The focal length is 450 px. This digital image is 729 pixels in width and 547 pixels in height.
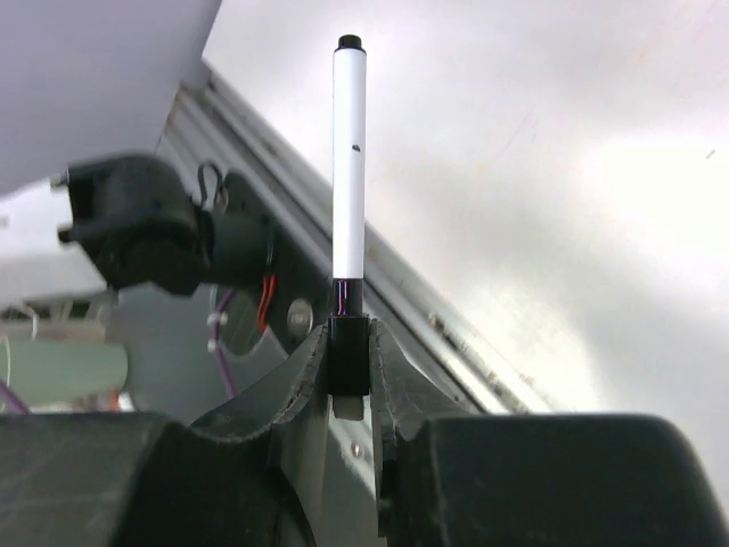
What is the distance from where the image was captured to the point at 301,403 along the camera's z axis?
0.271ft

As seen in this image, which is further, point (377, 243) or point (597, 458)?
point (377, 243)

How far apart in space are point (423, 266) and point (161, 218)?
0.164 m

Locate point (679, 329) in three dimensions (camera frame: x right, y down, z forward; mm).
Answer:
(134, 23, 191)

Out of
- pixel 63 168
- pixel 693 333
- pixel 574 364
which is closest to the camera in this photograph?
pixel 693 333

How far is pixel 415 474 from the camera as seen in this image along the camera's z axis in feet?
0.133

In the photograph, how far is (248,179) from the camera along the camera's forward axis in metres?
0.424

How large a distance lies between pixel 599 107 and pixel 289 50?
0.285 m

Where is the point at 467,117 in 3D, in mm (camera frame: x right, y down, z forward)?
(61, -96, 271)

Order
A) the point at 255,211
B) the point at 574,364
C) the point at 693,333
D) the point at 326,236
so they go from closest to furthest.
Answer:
the point at 693,333 < the point at 574,364 < the point at 326,236 < the point at 255,211

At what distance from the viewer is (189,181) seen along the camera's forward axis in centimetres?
51.3

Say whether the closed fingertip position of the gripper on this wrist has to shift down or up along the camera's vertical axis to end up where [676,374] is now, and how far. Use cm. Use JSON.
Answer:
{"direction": "down", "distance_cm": 2.3}

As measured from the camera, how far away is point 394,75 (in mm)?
313

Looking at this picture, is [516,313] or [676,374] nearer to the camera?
[676,374]

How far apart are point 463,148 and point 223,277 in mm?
198

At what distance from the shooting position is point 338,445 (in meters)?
0.317

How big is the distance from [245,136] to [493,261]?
0.973 ft

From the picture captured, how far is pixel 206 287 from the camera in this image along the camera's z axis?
0.446 meters

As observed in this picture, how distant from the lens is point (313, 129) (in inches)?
14.50

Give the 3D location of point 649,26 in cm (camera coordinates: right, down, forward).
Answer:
(13.2, -11.6, 20.7)

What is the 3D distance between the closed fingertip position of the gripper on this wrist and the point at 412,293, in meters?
0.143

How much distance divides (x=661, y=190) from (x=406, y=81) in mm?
177

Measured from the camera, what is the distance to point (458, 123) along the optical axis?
0.901 ft

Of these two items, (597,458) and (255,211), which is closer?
(597,458)

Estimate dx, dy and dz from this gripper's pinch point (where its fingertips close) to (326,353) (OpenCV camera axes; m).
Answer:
(-0.006, 0.002, -0.028)

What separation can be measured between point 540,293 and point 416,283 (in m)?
0.080

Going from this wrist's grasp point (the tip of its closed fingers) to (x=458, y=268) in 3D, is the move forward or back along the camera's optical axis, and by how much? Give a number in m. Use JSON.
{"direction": "forward", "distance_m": 0.118}
